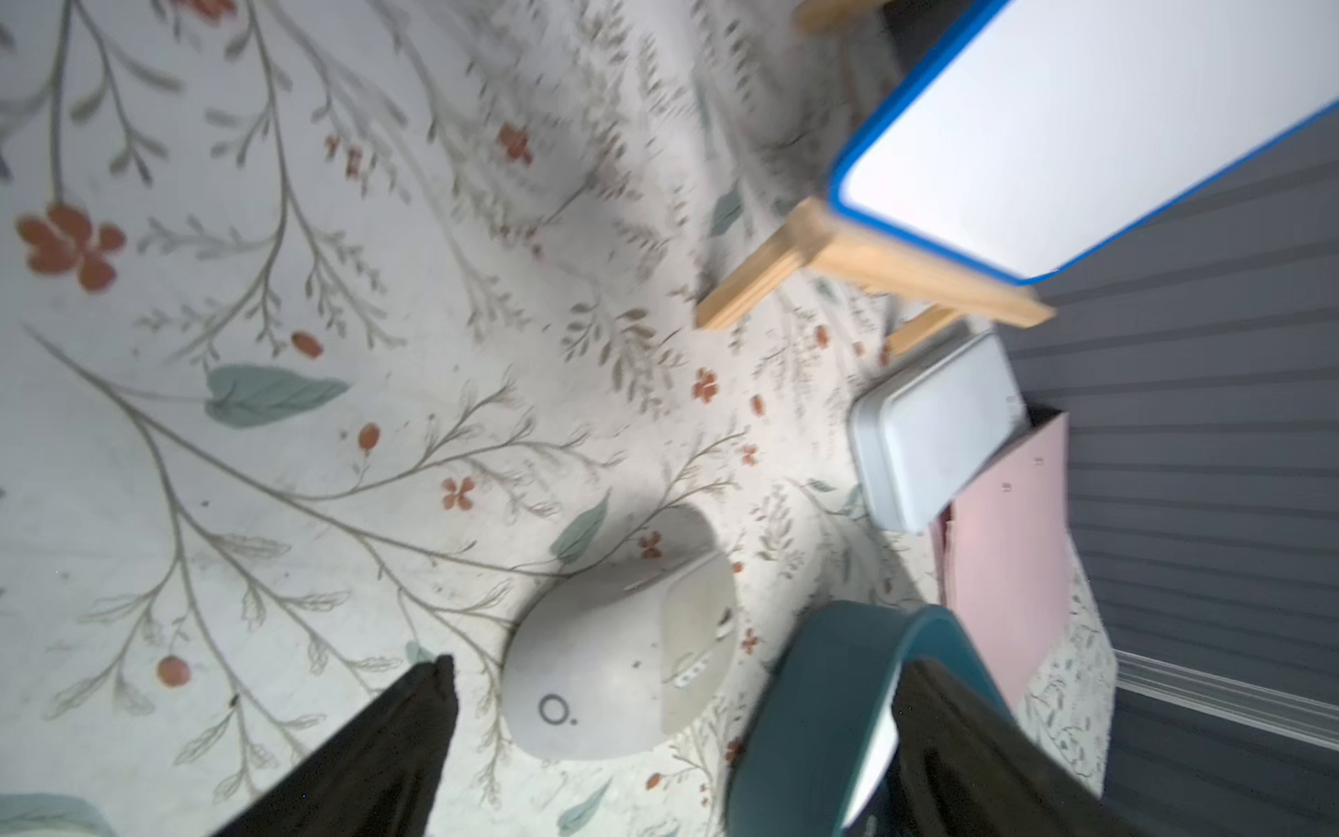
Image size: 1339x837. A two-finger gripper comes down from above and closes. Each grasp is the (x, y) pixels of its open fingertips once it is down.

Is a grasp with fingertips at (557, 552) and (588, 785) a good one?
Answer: Yes

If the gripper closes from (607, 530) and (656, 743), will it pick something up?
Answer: Yes

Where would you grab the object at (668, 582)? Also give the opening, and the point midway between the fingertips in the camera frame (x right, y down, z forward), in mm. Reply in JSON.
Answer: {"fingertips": [[591, 545], [608, 765]], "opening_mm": 82, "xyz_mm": [-27, 88, 186]}

